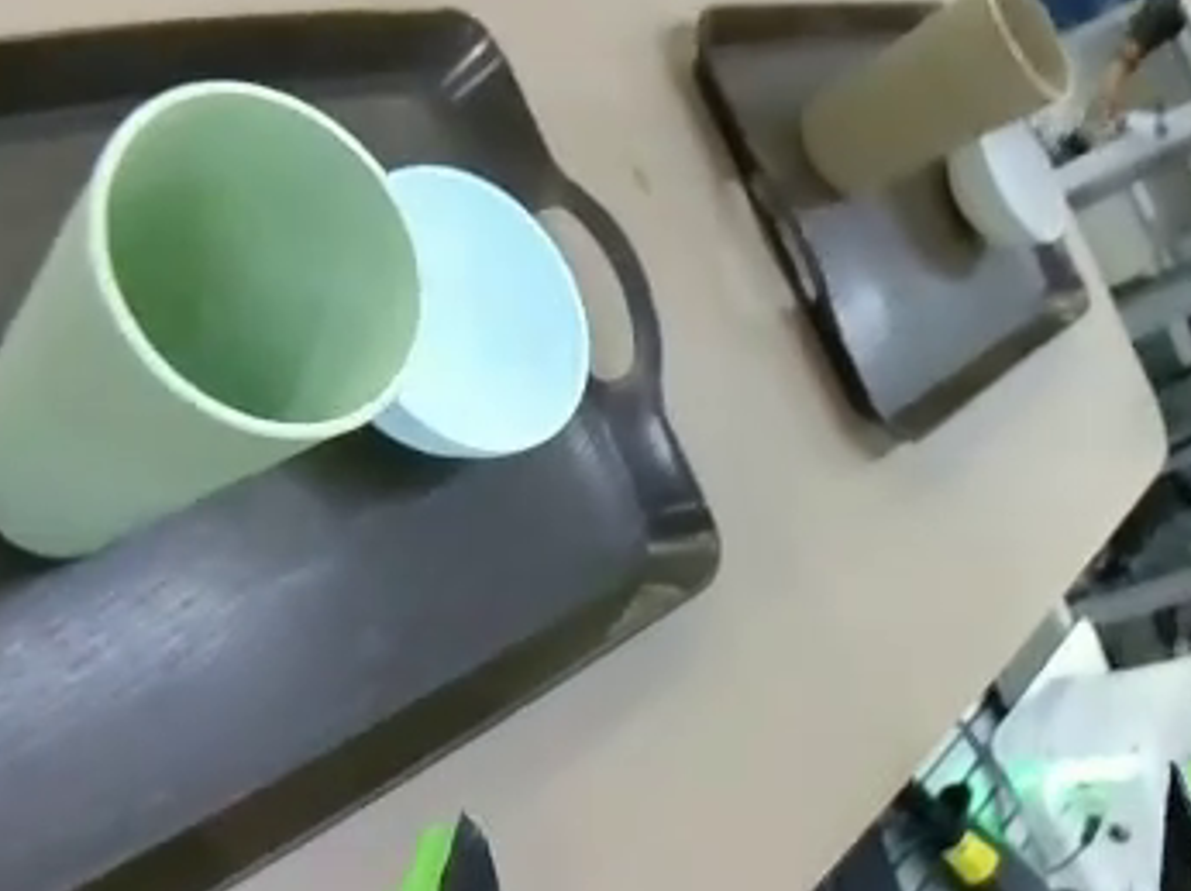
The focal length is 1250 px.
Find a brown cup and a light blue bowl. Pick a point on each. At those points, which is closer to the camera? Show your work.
Brown cup: at (979, 63), depth ≈ 69.4 cm
Light blue bowl: at (490, 383), depth ≈ 44.7 cm
Comparison: 44.7 < 69.4
Answer: light blue bowl
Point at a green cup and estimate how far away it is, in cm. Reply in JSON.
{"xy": [215, 321], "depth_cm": 34.2}
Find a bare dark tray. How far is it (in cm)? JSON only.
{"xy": [39, 751], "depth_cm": 32.4}
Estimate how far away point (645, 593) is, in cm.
52.9
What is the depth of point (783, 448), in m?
0.665
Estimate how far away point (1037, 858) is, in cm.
96.8
